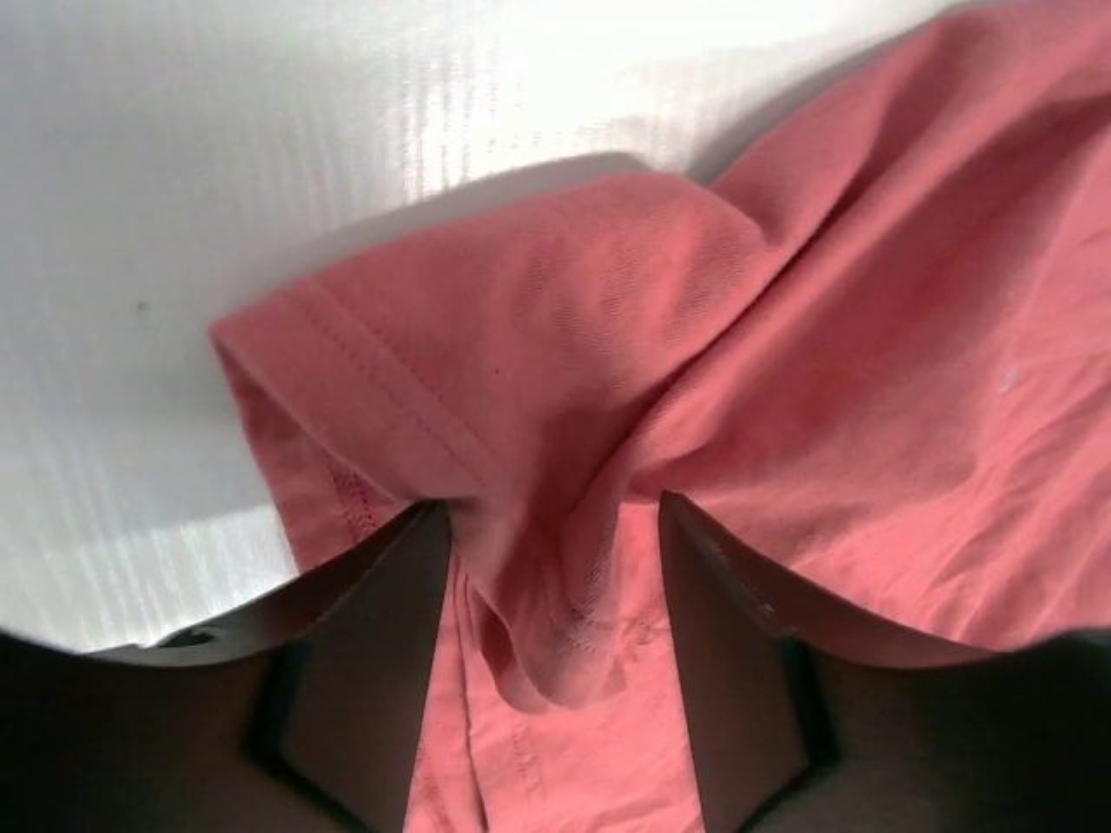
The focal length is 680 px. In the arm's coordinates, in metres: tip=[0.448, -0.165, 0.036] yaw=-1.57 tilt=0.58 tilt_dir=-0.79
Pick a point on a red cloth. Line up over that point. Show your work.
Red cloth: at (846, 342)
Spot straight below the gripper: (536, 487)
Gap right in the image ≈ 0.089 m
Gap up in the image ≈ 0.021 m
Image right, in the arm's axes = (cos(yaw), sin(yaw)) = (cos(-1.57), sin(-1.57)) = (0.001, -1.000)
Image up, in the arm's axes = (-sin(yaw), cos(yaw)) = (1.000, 0.001)
Move = gap right × image right + gap up × image up = 0.089 × (0.001, -1.000) + 0.021 × (1.000, 0.001) = (0.021, -0.089) m
Goal = tip + move = (0.448, -0.165) + (0.021, -0.089) = (0.469, -0.254) m
Distance to move = √(0.021² + (-0.089)²) = 0.091 m
Lined up before moving (within 0.02 m)? 0.091 ≥ 0.02, so no
